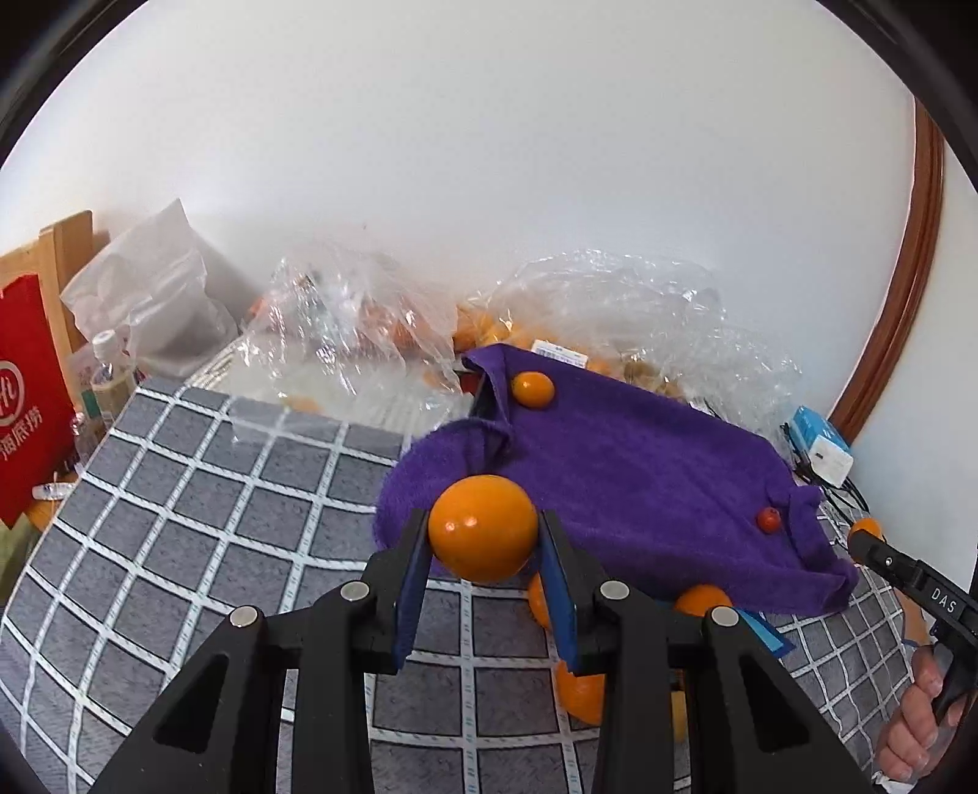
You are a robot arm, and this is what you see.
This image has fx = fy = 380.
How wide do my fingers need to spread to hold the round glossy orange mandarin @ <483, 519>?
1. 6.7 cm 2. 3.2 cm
2.

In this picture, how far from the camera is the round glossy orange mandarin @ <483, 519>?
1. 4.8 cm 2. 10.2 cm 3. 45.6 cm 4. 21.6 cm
2.

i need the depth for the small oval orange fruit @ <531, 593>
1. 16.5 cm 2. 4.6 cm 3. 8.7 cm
1.

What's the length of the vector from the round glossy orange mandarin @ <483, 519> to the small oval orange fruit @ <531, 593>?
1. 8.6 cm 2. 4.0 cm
1.

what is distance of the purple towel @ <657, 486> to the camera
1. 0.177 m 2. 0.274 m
2.

